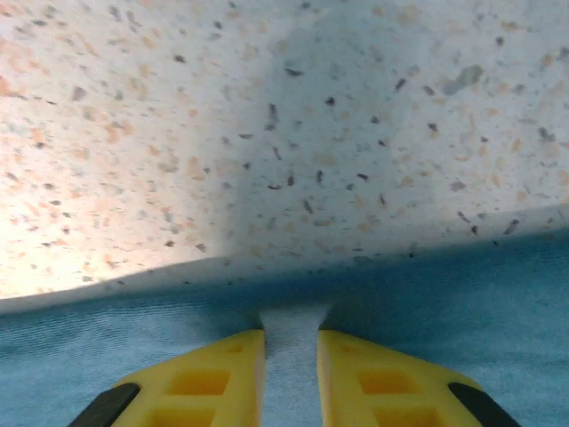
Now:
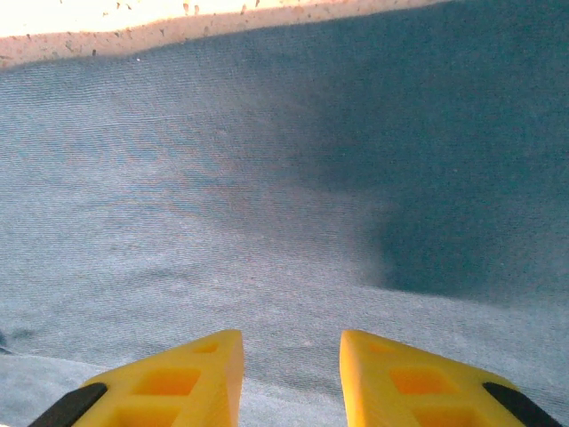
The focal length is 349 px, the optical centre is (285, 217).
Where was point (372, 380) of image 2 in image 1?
on the gripper
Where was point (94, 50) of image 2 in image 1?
out of view
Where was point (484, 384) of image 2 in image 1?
on the gripper
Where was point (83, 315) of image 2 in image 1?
out of view
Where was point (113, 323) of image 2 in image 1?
out of view
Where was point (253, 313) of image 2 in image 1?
out of view
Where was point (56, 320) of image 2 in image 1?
out of view
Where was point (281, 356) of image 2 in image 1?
out of view
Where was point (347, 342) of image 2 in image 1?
on the gripper
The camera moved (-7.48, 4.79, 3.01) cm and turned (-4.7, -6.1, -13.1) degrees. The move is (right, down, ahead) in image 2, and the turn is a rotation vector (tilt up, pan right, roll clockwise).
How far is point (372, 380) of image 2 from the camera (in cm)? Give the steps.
Same point in image 1: it moves with the camera, so can't triangulate
Depth ≈ 6.4 cm
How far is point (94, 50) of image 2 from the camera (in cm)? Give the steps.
Same point in image 1: out of view, so can't triangulate
Depth ≈ 10.4 cm
